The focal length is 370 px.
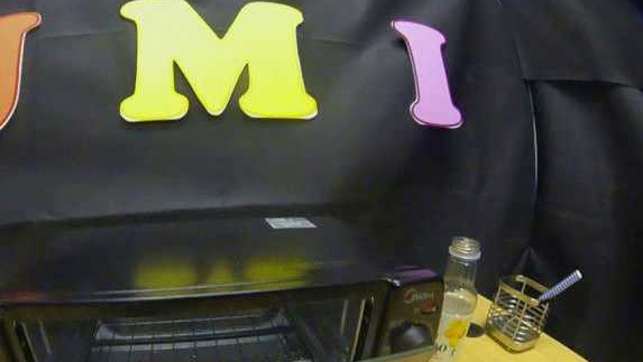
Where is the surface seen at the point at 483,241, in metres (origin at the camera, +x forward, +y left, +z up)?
(0.833, -0.415, -0.141)

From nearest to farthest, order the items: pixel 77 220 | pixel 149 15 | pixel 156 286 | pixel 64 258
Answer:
pixel 156 286, pixel 64 258, pixel 77 220, pixel 149 15

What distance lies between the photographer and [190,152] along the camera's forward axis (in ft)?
1.733

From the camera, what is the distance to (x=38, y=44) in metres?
0.416

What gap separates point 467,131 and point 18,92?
2.873ft

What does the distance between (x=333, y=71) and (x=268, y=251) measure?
0.492m

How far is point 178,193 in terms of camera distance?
1.694ft

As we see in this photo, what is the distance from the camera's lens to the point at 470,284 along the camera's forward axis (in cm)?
36.7

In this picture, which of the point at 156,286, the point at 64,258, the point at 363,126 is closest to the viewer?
the point at 156,286

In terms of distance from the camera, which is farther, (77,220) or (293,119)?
(293,119)

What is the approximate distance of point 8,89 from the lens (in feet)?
1.283

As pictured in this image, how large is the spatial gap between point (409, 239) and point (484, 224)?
0.251 metres

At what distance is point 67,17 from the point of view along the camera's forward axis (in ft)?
1.444

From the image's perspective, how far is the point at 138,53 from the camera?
1.629 feet

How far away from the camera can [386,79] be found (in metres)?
0.706

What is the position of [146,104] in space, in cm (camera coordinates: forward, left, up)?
(50.0, 25.6, 14.7)

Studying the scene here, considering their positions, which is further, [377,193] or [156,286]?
[377,193]

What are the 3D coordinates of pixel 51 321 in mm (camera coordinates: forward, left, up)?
(143, 149, -85)

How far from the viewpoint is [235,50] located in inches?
22.52

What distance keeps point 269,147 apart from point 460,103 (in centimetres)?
47.8

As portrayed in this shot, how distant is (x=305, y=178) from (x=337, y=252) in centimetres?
35.0

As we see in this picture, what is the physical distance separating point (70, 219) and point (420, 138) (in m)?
0.665
